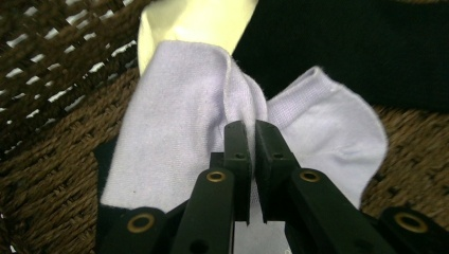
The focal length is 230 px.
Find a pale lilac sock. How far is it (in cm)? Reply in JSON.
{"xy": [180, 122], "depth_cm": 9.8}
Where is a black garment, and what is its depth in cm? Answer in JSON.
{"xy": [344, 48], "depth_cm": 12.1}
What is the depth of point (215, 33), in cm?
13.6
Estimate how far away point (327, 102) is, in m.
0.106
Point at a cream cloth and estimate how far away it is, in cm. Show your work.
Location: (201, 20)
Opposite edges: (138, 37), (240, 37)
Size in the image = 240 - 138 = 102 px
True size: about 6.1 cm
Distance from the camera = focal length * true size / size in the image = 230 * 6.1 / 102 = 13.8 cm
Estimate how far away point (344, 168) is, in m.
0.113
